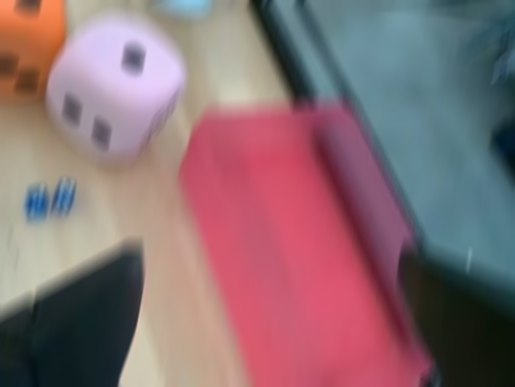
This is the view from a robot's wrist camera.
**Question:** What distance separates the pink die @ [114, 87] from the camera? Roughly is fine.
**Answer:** 28 centimetres

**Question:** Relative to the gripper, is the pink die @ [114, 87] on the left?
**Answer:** Yes

